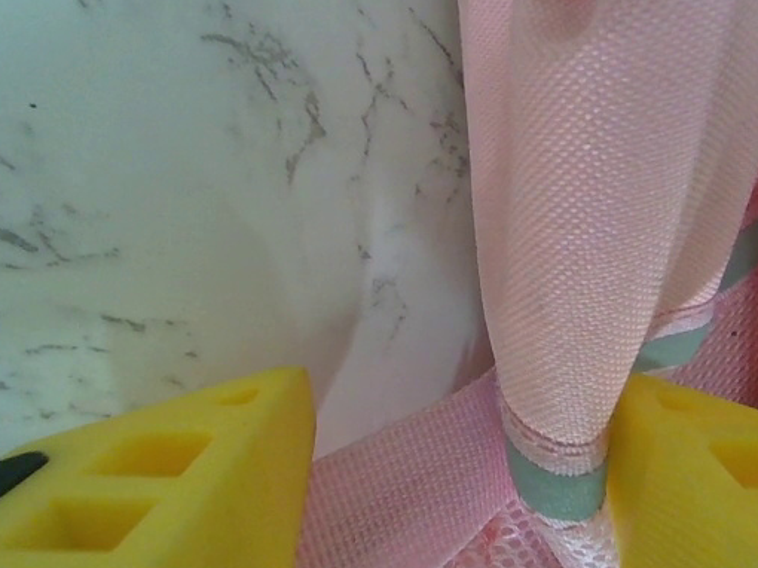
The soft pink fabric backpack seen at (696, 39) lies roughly 64 mm from the fingertips.
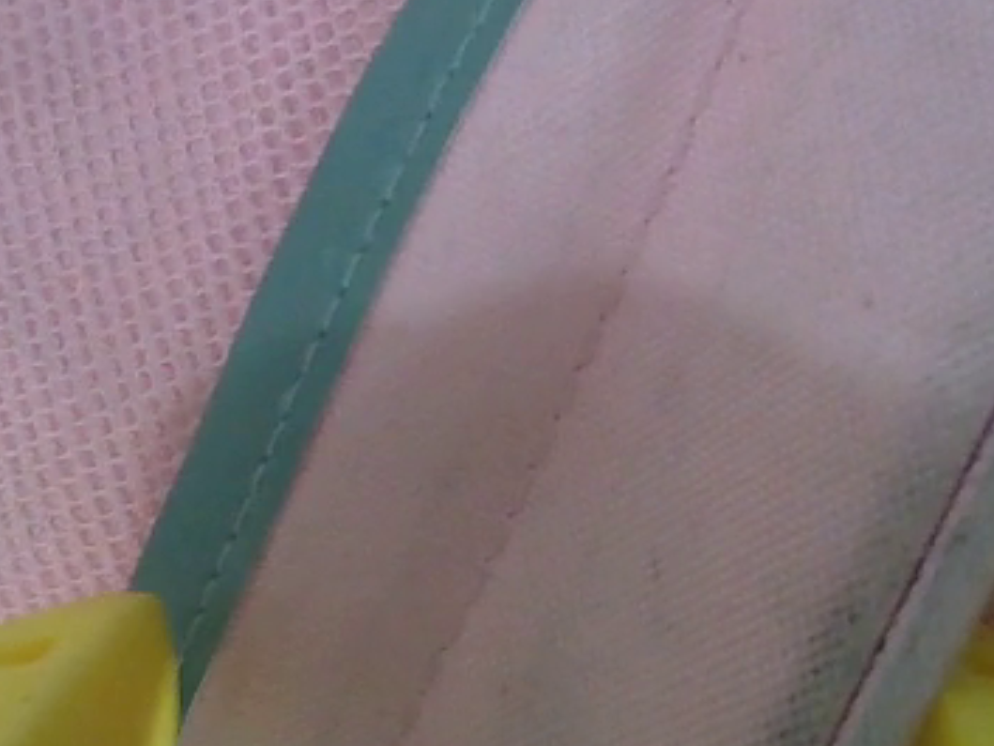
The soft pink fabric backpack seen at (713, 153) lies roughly 46 mm from the fingertips.
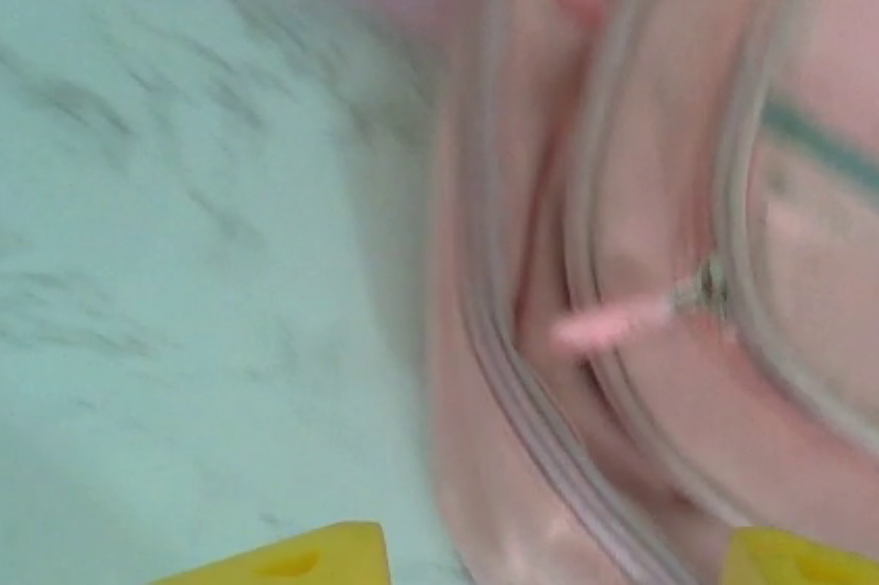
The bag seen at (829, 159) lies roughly 137 mm from the fingertips.
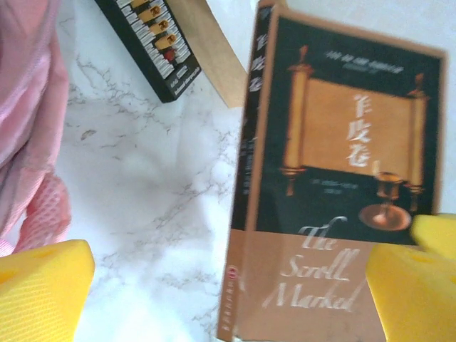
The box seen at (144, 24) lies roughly 249 mm from the fingertips.
